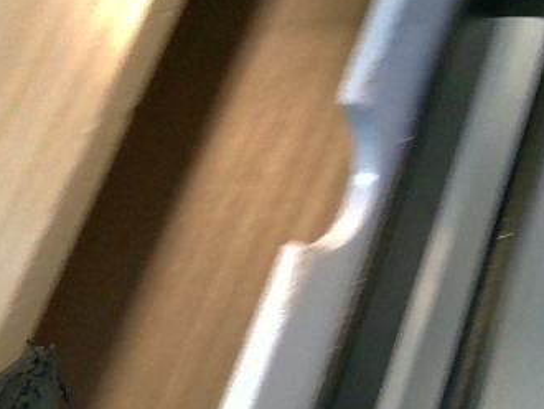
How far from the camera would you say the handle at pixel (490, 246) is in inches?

6.6

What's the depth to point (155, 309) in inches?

10.2

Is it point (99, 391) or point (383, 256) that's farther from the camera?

point (99, 391)

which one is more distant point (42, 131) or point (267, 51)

point (267, 51)

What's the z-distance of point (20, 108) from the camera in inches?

9.7

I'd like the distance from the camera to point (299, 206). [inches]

9.8

